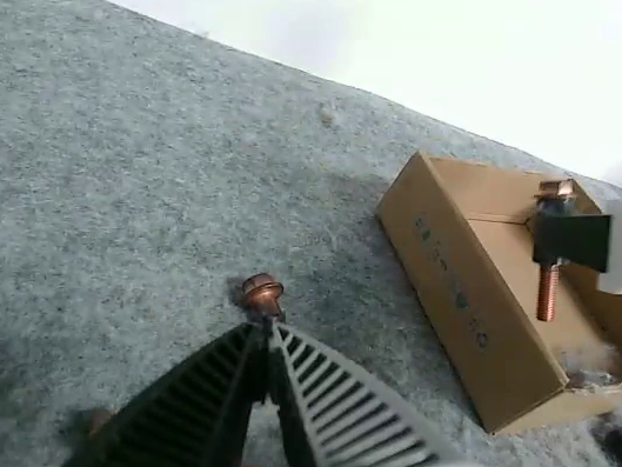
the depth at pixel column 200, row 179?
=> 318 mm
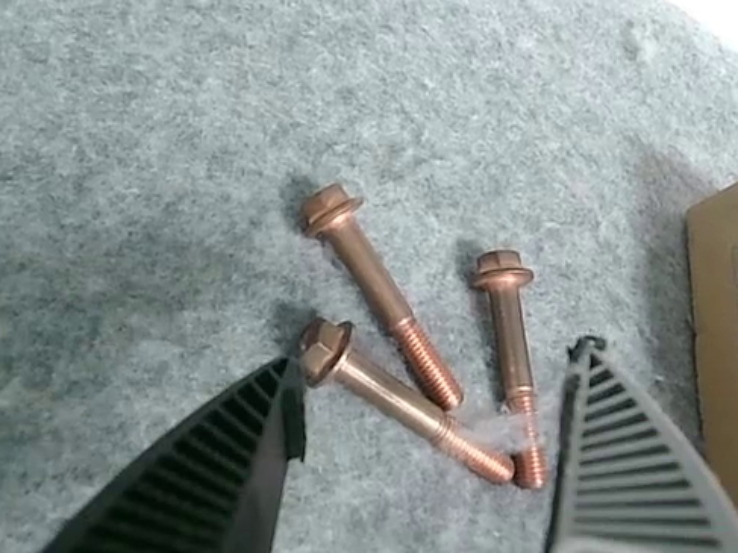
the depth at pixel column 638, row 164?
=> 342 mm
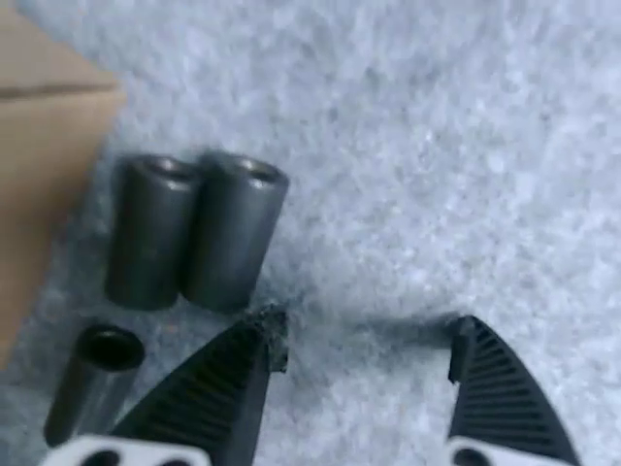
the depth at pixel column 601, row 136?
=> 105 mm
